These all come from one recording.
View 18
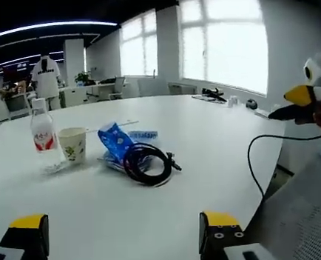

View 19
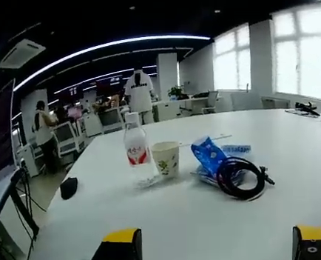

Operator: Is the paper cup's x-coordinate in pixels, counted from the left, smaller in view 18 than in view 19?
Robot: yes
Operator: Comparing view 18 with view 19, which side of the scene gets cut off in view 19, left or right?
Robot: right
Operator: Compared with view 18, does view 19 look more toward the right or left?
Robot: left
